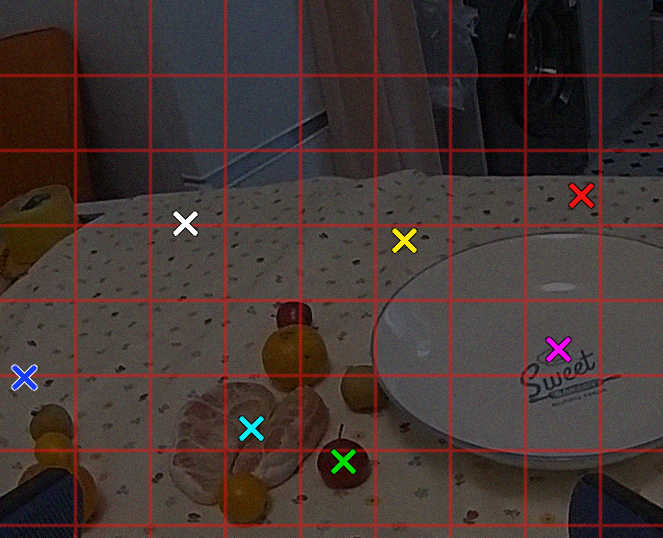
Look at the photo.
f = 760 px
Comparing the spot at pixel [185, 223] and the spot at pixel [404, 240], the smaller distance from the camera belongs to the spot at pixel [404, 240].
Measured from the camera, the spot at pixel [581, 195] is 61 cm away.
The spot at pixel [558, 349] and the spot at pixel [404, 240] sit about 19 cm from each other.
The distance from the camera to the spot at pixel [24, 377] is 51 cm.
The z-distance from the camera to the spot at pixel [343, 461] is 37 cm.
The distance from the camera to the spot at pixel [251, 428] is 42 cm.
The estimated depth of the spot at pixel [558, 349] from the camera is 43 cm.
